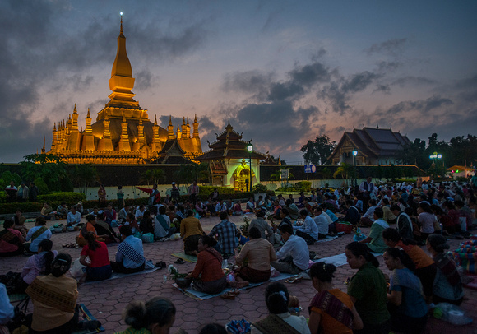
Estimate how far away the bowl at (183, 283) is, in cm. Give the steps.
Edges: (174, 281), (192, 281)
True size ≈ 32.8 cm
Apparent size = 192 - 174 = 18 px
Focal length ≈ 350 px
Distance = focal length · true size / apparent size = 350 · 32.8 / 18 = 637.8 cm
